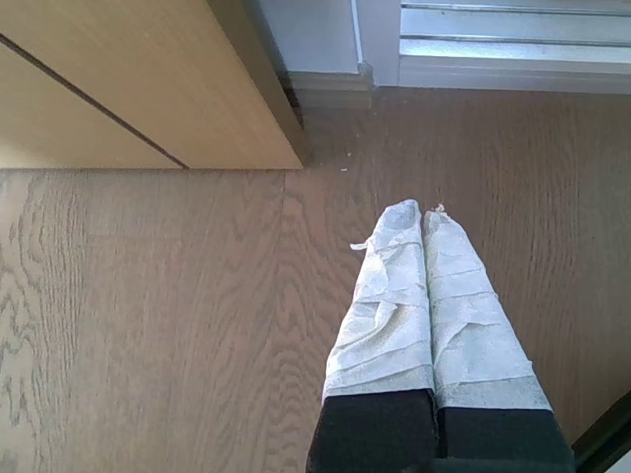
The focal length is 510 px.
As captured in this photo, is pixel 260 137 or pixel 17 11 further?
pixel 260 137

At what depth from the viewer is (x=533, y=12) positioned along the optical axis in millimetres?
605

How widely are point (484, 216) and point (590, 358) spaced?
223 mm

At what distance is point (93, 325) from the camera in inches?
26.99

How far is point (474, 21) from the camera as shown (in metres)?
0.61

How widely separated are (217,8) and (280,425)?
1.609 feet

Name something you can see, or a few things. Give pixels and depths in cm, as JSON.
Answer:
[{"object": "light wood cabinet", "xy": [64, 58], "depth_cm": 39.1}]

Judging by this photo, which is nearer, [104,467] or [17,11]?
[17,11]

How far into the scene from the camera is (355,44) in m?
0.57

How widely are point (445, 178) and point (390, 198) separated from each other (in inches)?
3.06

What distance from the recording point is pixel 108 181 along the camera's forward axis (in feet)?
2.33

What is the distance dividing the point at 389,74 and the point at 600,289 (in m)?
0.39

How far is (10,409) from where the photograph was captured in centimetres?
68.4

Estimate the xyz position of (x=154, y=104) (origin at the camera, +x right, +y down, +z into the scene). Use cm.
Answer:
(-14.2, -11.8, 47.0)

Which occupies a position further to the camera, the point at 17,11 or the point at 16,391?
the point at 16,391

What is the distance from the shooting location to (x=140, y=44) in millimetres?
361

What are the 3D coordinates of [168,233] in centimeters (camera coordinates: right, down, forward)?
(-19.1, -0.4, 69.1)

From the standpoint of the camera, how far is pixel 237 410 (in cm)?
64.6
